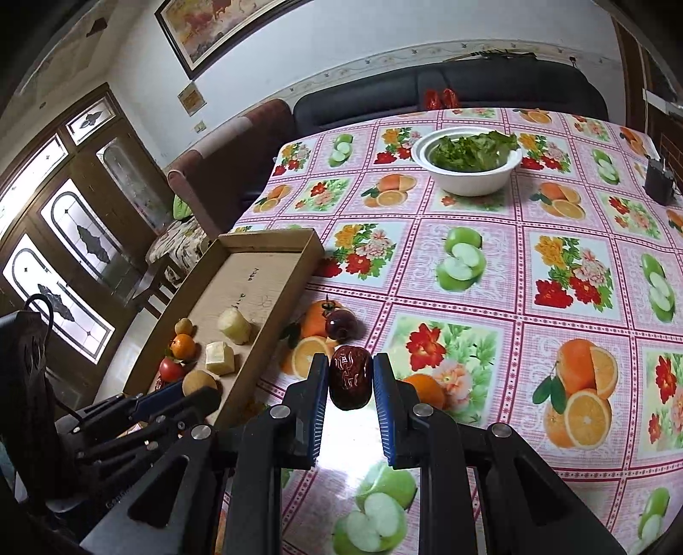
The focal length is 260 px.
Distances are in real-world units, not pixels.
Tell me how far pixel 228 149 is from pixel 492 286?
149.7cm

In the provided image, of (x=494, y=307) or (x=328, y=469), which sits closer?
(x=328, y=469)

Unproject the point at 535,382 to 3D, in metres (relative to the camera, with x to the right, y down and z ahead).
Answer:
(0.140, 0.066, 0.153)

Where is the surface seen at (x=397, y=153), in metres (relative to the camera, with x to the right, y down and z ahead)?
(0.084, -0.242, 0.401)

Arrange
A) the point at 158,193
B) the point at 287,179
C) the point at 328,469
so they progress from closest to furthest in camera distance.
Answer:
the point at 328,469 < the point at 287,179 < the point at 158,193

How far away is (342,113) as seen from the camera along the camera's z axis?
4.128 feet

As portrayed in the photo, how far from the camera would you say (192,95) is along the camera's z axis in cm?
155.3

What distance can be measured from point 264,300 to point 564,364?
1.042ft

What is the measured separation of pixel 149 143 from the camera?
2.107 metres

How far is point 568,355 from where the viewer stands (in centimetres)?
15.0

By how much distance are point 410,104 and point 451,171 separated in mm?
1166

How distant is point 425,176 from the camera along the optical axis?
0.360 metres

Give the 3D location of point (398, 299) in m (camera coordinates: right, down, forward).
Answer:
(0.048, 0.005, 0.248)

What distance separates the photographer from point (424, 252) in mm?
270

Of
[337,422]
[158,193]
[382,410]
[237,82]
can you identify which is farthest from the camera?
[158,193]

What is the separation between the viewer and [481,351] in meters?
0.187

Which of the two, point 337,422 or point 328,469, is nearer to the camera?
point 328,469

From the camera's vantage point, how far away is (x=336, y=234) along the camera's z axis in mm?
345

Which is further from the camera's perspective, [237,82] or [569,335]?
[237,82]

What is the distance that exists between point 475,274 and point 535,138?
31.3 centimetres

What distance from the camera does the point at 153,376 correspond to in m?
0.294

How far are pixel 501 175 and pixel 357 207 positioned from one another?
204 millimetres

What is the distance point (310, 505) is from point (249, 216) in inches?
18.93
